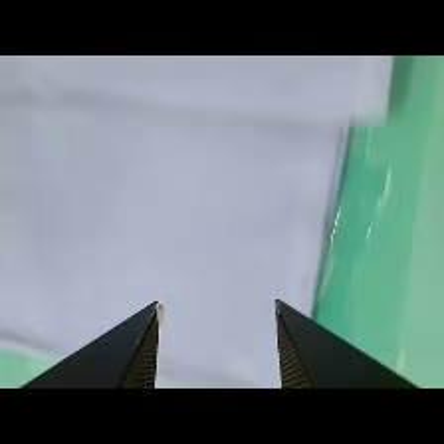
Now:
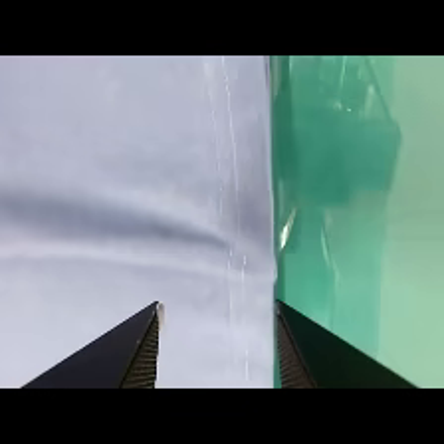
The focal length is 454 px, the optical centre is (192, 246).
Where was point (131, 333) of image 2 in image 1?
on the gripper
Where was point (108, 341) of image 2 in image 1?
on the gripper
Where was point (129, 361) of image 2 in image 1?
on the gripper
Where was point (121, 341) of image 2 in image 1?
on the gripper
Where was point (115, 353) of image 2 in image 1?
on the gripper
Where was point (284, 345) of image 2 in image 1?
on the gripper
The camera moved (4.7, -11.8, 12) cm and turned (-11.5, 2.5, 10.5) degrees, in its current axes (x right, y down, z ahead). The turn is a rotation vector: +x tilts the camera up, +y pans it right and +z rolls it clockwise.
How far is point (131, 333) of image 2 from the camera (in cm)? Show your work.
In image 1: it moves with the camera, so can't triangulate
Depth ~ 13.7 cm
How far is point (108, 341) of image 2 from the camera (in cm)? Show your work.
In image 1: it moves with the camera, so can't triangulate
Depth ~ 13.1 cm
